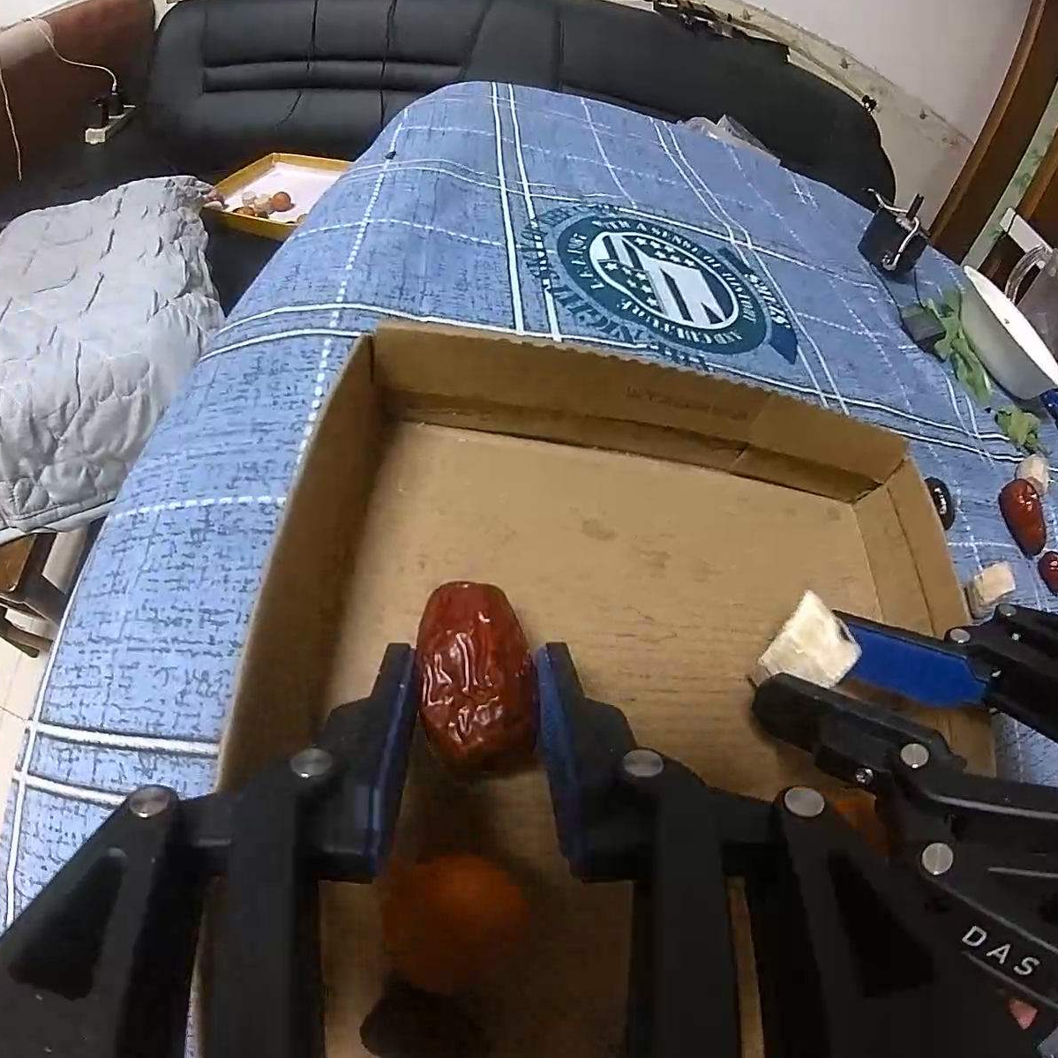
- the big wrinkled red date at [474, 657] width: 24 mm.
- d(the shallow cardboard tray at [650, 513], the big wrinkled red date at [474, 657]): 84 mm.
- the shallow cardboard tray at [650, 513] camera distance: 163 mm.
